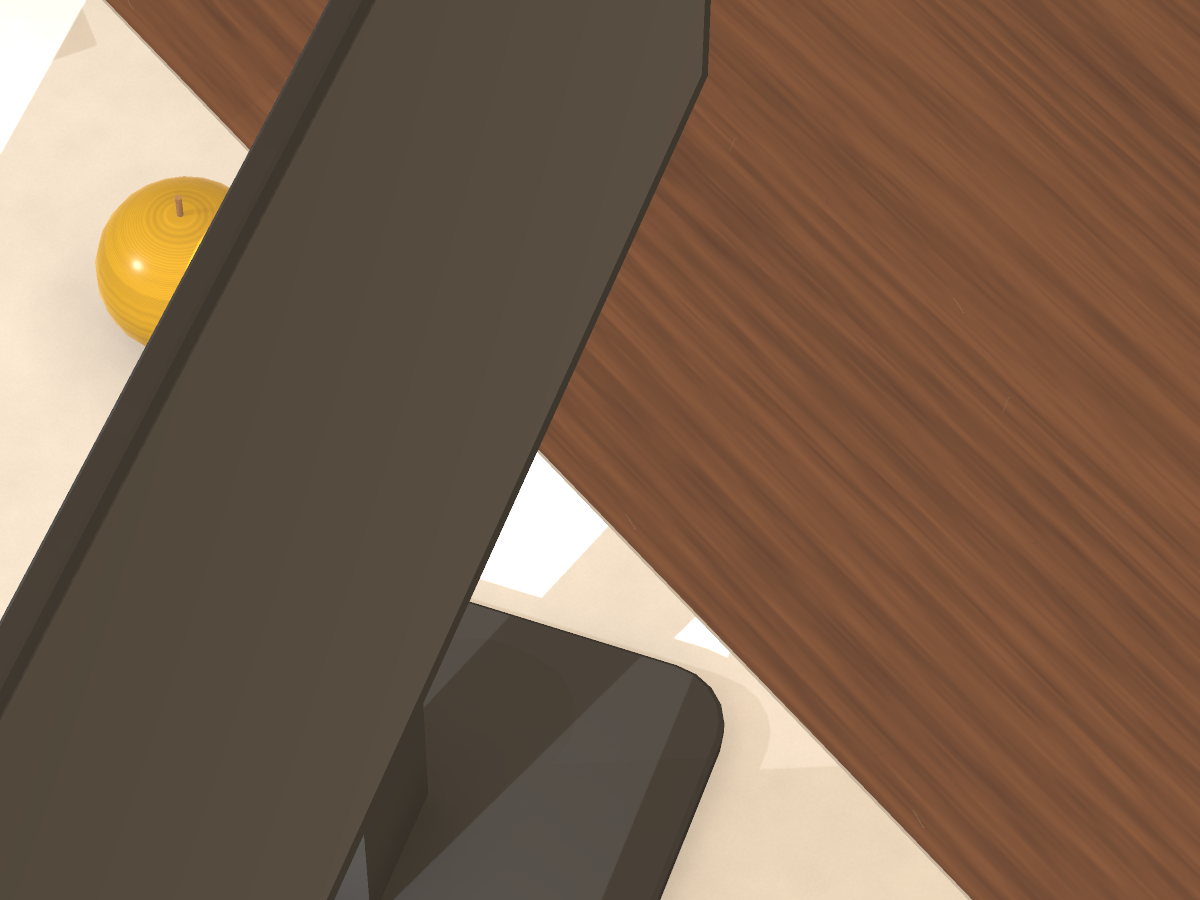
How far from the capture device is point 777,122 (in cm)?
254.9

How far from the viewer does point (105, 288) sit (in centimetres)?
156.2

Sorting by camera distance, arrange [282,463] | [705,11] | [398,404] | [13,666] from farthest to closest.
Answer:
[705,11], [398,404], [282,463], [13,666]

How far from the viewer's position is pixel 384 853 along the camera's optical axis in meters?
1.429

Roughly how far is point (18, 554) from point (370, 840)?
216 millimetres

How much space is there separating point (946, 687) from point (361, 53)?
128.1cm

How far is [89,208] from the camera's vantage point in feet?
5.362

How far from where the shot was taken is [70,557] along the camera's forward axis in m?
0.968

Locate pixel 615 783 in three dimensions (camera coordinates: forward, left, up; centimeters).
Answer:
(147.2, -0.6, -11.9)

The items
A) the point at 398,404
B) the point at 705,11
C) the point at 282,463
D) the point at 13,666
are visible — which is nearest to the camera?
the point at 13,666

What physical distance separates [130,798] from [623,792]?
0.420 meters

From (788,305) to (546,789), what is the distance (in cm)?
102.6

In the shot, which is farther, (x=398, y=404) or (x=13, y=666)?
(x=398, y=404)

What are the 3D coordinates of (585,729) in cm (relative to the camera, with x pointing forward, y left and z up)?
(148.5, 0.5, -10.0)

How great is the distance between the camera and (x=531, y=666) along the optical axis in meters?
1.500

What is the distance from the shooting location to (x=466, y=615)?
1513 millimetres

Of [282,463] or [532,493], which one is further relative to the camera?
[532,493]

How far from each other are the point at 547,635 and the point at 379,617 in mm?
235

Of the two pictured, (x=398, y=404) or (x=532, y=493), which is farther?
(x=532, y=493)

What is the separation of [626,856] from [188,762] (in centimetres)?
36.5

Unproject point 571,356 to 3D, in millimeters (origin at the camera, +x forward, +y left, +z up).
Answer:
(1442, 10, 33)

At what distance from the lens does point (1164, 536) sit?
2373 mm

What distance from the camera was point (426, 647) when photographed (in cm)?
135.4
